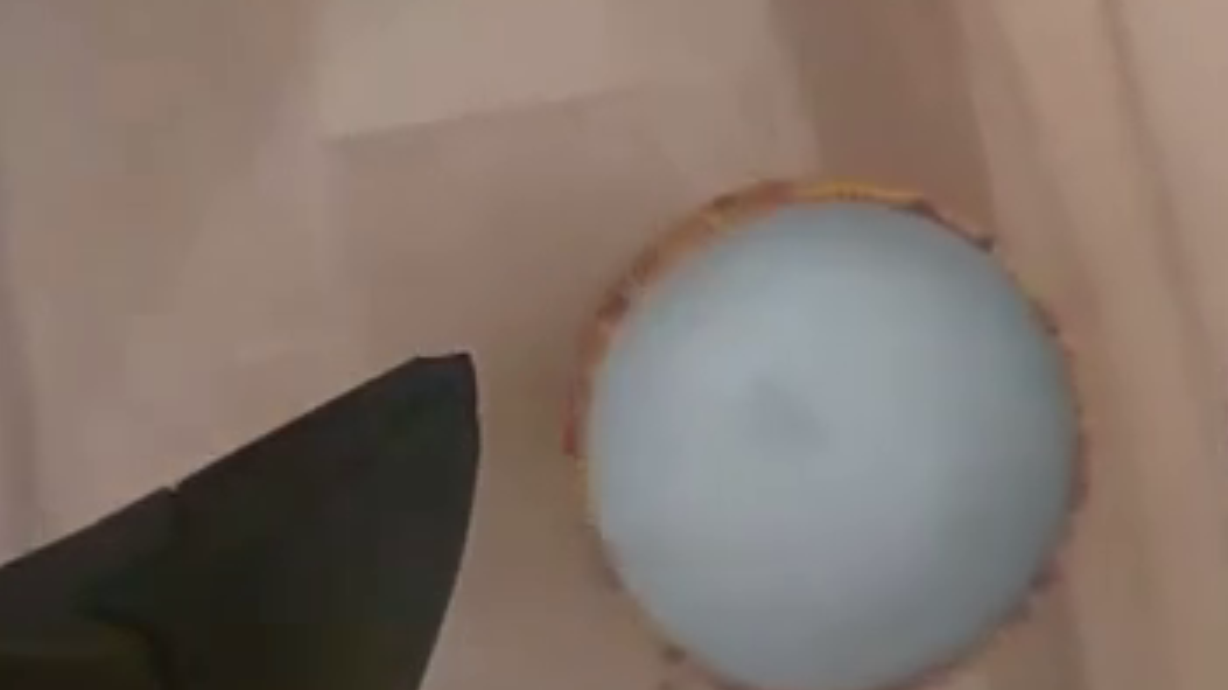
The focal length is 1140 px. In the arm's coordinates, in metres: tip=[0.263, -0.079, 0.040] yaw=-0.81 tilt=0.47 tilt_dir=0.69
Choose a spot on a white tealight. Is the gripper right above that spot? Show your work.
White tealight: pixel (834, 432)
Going straight down, the gripper lands at: (844, 381)
Error right in the image ~ -0.001 m
Error up in the image ~ -0.006 m
Image right, in the arm's axes = (cos(yaw), sin(yaw)) = (cos(-0.81), sin(-0.81)) = (0.689, -0.724)
Image up, in the arm's axes = (-sin(yaw), cos(yaw)) = (0.724, 0.689)
Move = error right * image right + error up * image up = -0.001 * (0.689, -0.724) + (-0.006) * (0.724, 0.689) = (-0.005, -0.003) m
New position = tip + move = (0.263, -0.079) + (-0.005, -0.003) = (0.258, -0.082) m
Length of the move = sqrt((-0.005)**2 + (-0.003)**2) = 0.006 m
Lined up (within 0.02 m)? 0.006 < 0.02, so yes
